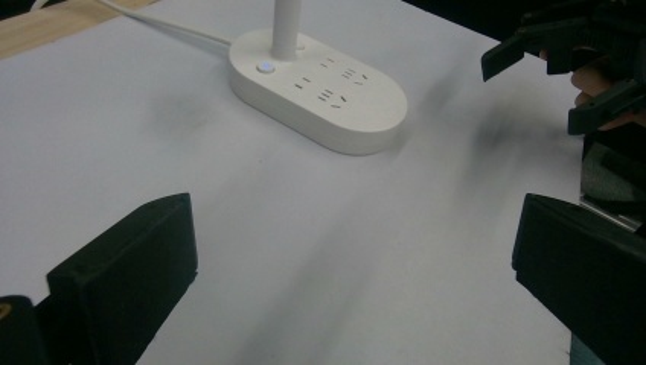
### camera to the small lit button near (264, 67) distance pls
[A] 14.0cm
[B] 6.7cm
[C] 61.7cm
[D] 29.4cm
[D] 29.4cm

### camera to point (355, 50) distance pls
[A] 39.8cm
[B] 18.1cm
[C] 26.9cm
[A] 39.8cm

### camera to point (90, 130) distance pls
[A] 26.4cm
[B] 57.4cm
[A] 26.4cm

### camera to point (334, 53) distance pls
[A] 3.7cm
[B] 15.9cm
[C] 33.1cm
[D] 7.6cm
[C] 33.1cm

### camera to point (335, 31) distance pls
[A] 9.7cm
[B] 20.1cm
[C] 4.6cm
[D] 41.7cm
[D] 41.7cm

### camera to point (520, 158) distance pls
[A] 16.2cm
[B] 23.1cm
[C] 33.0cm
[C] 33.0cm

